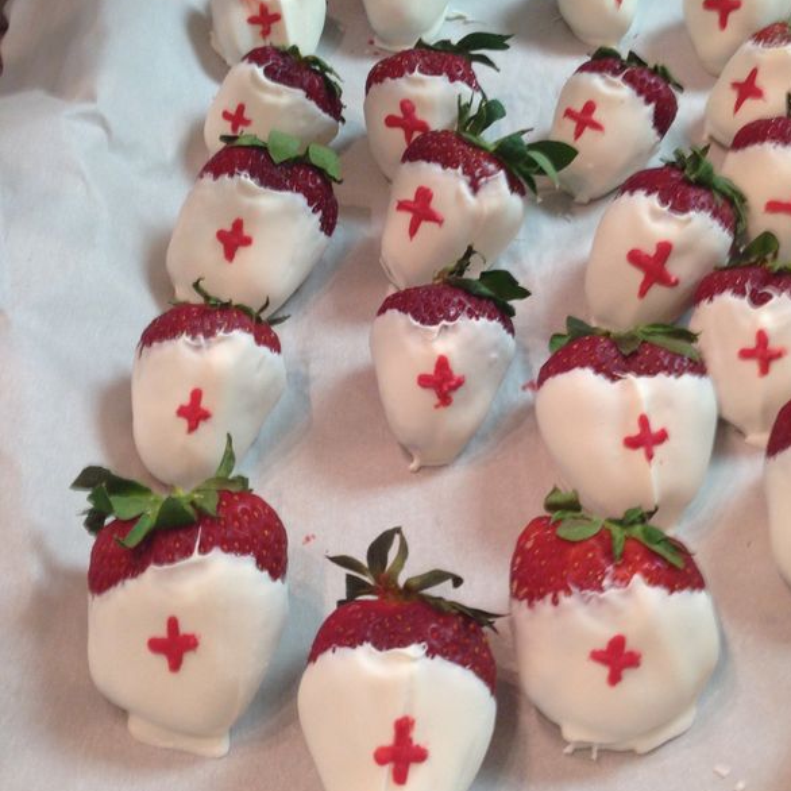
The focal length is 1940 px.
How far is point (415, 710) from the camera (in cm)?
33.1
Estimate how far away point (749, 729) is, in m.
0.352
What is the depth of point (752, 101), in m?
0.458
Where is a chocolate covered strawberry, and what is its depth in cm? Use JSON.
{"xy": [396, 712], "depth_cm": 33.0}
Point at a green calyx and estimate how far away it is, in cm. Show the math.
Pixel: (153, 502)
Opposite edges: (84, 512), (249, 487)
Size in the image = sqrt((249 - 84)**2 + (512 - 487)**2) = 167 px
Physical size ~ 3.0 cm
Depth = focal length * physical size / size in the image = 1940 * 3.0 / 167 = 34.9 cm
